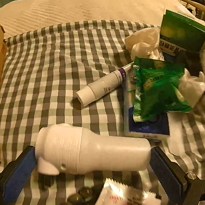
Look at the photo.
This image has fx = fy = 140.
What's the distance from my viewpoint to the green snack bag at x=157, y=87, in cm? I'd estimate 12.2 centimetres.
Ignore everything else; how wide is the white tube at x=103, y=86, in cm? Close to 2.0 centimetres.
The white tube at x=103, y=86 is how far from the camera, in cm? It's about 15.2 centimetres away.
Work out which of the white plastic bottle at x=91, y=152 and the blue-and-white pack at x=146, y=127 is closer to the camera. Closer: the white plastic bottle
